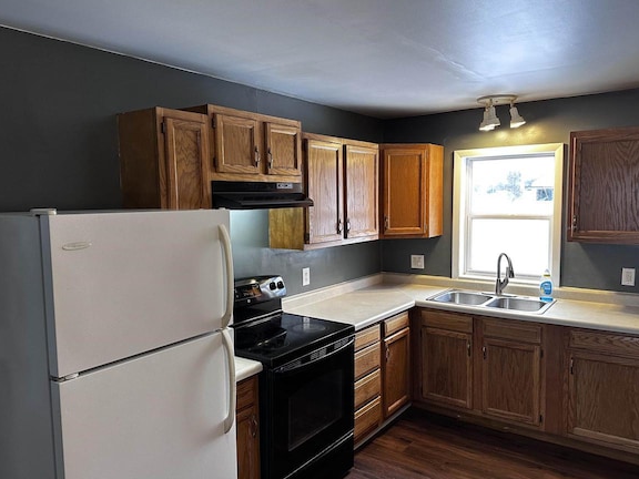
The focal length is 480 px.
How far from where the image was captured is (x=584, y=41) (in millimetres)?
2139

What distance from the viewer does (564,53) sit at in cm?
232

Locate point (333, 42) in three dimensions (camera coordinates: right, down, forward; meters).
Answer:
(0.06, -0.88, 2.13)

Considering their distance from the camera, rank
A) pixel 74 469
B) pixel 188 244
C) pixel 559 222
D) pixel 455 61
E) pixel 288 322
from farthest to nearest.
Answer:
1. pixel 559 222
2. pixel 288 322
3. pixel 455 61
4. pixel 188 244
5. pixel 74 469

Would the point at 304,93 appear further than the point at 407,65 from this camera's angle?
Yes

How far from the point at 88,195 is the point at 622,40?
2.50m

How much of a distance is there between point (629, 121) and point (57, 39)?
11.2 ft

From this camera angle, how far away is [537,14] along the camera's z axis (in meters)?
1.81

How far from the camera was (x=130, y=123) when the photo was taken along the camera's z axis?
7.20 ft

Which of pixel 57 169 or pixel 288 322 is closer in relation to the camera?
pixel 57 169

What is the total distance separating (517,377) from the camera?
3.19m

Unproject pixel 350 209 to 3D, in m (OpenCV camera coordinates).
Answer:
(0.22, -0.22, 3.39)

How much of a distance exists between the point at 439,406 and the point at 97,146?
113 inches

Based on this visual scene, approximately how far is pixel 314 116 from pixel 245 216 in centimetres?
103

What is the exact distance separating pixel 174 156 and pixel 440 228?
2.55 meters

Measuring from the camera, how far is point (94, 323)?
57.3 inches

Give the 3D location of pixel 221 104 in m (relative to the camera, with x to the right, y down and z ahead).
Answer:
(-0.56, -0.78, 2.76)

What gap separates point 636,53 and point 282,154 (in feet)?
6.13

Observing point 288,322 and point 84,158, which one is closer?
point 84,158

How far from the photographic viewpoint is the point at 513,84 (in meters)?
2.99

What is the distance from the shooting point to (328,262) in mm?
3730

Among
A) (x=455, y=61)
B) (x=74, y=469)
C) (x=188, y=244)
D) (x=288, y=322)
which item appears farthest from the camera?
(x=288, y=322)

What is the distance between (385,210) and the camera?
3.82 m
